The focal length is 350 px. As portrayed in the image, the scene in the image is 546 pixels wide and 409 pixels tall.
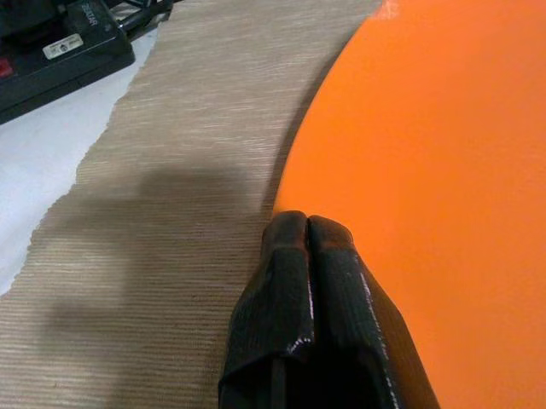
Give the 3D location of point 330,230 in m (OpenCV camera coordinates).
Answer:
(0.013, 0.006, 0.084)

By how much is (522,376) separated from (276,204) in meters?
0.084

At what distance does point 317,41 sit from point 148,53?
126 mm

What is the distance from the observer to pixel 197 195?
15.1 centimetres

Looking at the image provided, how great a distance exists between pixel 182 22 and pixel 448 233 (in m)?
0.250

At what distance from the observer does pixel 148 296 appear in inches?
4.92

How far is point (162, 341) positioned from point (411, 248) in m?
0.086

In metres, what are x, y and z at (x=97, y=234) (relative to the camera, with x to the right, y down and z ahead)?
(-0.077, 0.012, 0.149)

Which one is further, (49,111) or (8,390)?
(49,111)

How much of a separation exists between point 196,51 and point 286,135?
11.7cm

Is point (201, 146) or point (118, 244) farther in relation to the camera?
point (201, 146)

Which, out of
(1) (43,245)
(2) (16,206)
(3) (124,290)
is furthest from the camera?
(2) (16,206)

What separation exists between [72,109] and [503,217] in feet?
0.816

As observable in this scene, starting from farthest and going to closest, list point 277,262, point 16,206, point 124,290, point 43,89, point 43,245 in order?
point 43,89, point 16,206, point 43,245, point 124,290, point 277,262

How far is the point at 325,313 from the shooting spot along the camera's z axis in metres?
0.062

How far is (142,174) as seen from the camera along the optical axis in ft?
0.550

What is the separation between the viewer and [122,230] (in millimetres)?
147

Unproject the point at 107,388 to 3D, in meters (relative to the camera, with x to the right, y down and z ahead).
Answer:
(-0.054, 0.058, 0.109)

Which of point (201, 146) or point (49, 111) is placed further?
point (49, 111)

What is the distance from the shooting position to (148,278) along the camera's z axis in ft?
0.424

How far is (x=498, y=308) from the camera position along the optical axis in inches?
3.65

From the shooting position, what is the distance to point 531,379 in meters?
0.082

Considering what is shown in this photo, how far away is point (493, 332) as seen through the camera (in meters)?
0.089
